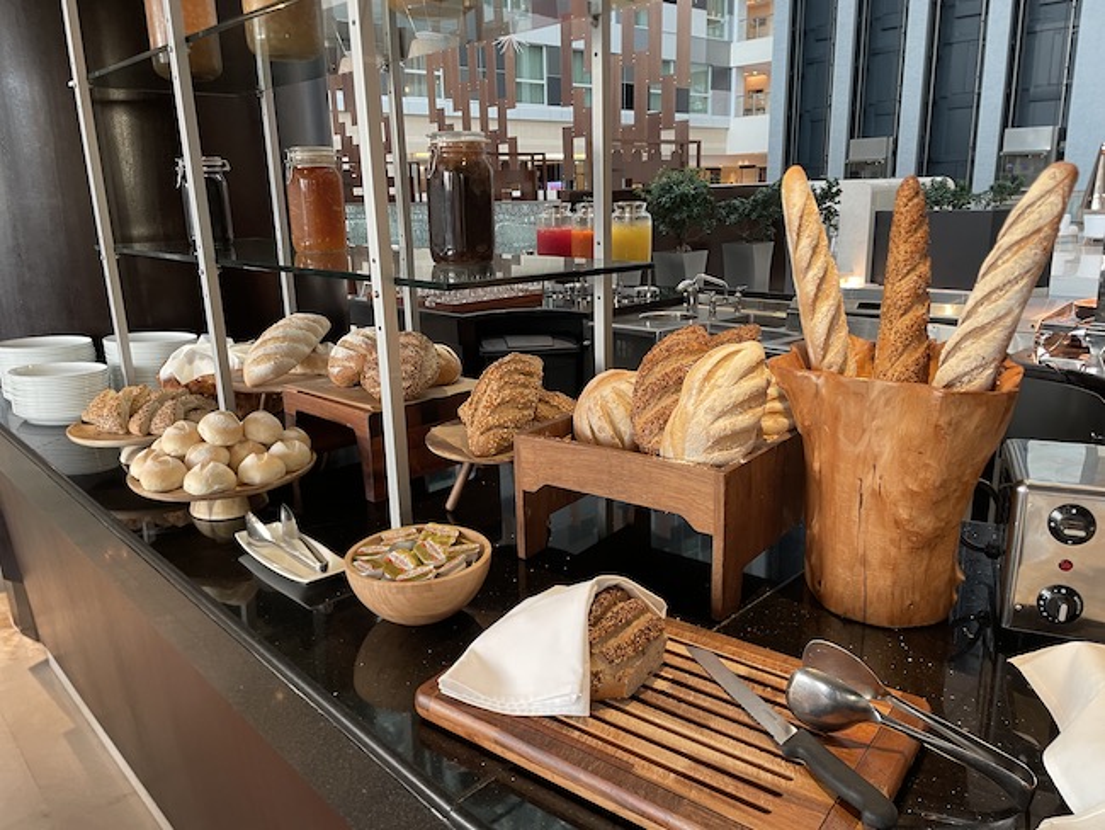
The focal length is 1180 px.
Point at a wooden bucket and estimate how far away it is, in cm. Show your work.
Position in the image: (889, 487)
Edge pixels: (883, 623), (893, 385)
Size in pixels = √((893 - 883)² + (623 - 385)²) = 238 px
Real size ≈ 25.5 cm
Depth = focal length × real size / size in pixels = 1180 × 25.5 / 238 = 126.4 cm
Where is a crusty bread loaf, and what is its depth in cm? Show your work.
Position in the image: (1005, 283)
Edge pixels: (956, 388), (1065, 162)
Size in pixels = √((1065 - 956)² + (388 - 162)²) = 251 px
Real size ≈ 24.7 cm
Depth = focal length × real size / size in pixels = 1180 × 24.7 / 251 = 116.1 cm
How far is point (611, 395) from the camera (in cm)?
148.3
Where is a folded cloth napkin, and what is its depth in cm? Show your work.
Position in the image: (536, 653)
Edge pixels: (458, 699), (641, 587)
Size in pixels = √((641 - 458)² + (699 - 587)²) = 215 px
Real size ≈ 21.3 cm
Depth = focal length × real size / size in pixels = 1180 × 21.3 / 215 = 116.9 cm
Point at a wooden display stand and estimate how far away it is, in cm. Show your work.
Position in the image: (667, 488)
Edge pixels: (514, 471), (799, 519)
Size in pixels = √((799 - 514)² + (519 - 471)²) = 289 px
Real size ≈ 34.0 cm
Depth = focal length × real size / size in pixels = 1180 × 34.0 / 289 = 138.8 cm
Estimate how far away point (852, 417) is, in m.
1.244
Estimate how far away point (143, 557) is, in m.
1.683
